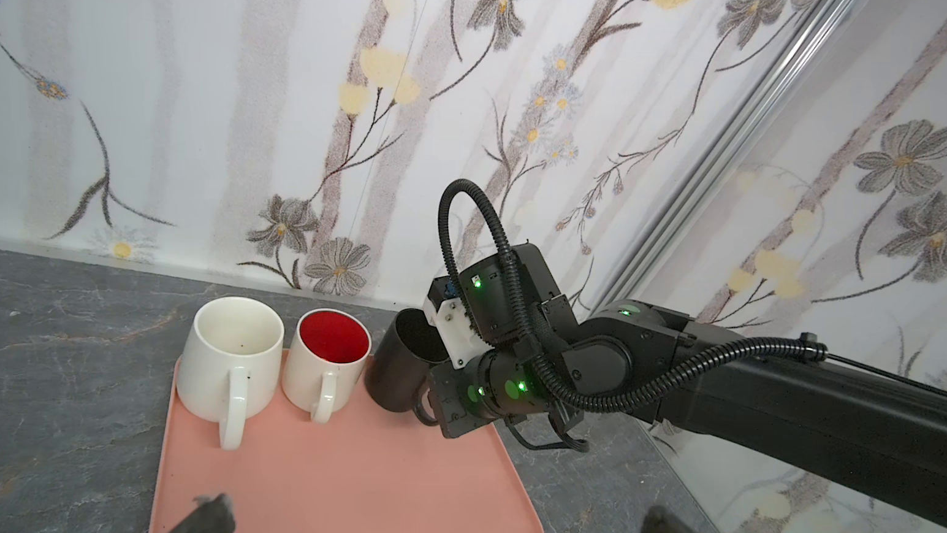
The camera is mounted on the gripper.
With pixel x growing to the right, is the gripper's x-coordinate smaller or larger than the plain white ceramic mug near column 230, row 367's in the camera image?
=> larger
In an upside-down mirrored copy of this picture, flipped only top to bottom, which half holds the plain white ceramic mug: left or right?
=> left
